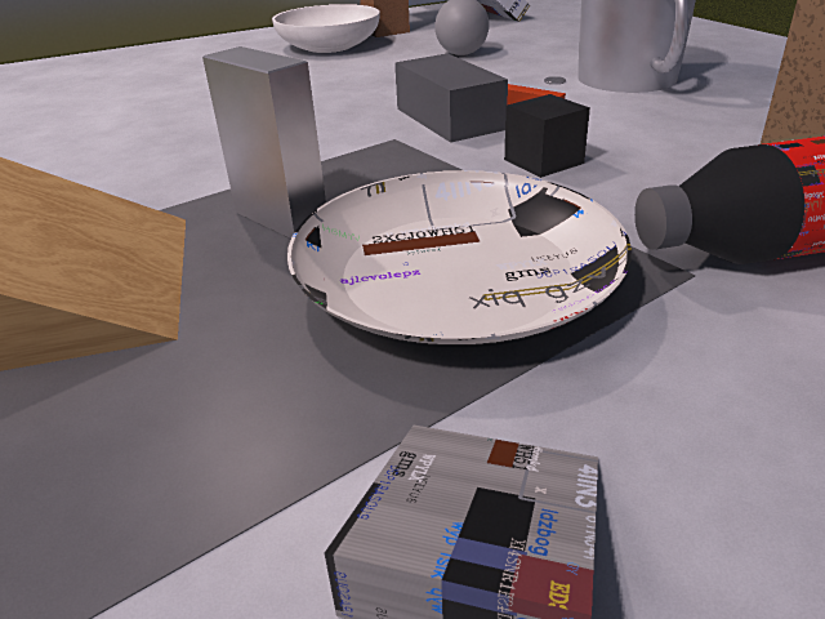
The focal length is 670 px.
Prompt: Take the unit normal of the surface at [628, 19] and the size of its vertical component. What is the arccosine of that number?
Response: about 89 degrees

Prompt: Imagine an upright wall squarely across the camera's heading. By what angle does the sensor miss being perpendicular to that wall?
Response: about 56 degrees

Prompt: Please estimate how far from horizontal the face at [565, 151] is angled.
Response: about 90 degrees

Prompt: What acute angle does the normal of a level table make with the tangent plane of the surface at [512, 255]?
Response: about 90 degrees

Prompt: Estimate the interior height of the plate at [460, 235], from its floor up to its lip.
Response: about 1.8 centimeters

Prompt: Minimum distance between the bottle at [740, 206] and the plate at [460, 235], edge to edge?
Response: about 0.9 centimeters

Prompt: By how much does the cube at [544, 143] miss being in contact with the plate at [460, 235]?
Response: about 5.4 centimeters

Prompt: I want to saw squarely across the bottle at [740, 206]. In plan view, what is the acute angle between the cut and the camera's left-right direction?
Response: about 80 degrees

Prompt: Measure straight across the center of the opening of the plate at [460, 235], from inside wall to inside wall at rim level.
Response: about 16.2 centimeters

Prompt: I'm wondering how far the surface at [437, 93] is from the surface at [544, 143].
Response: about 11.0 centimeters

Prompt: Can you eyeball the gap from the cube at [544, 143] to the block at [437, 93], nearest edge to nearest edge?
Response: about 4.7 centimeters

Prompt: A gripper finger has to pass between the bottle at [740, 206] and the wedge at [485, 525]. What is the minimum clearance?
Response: about 12.6 centimeters

